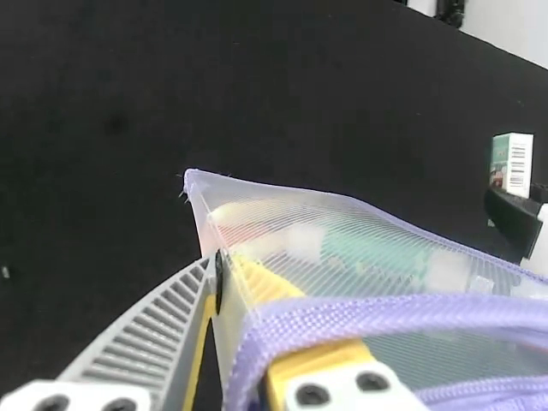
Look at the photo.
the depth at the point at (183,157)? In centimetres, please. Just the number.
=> 32.5
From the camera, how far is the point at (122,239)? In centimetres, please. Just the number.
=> 30.4
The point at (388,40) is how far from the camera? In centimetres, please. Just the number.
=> 39.2
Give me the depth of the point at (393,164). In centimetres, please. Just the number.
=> 37.7
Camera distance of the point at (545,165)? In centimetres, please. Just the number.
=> 42.2
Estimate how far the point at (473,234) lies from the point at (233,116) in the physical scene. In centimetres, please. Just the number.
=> 26.4
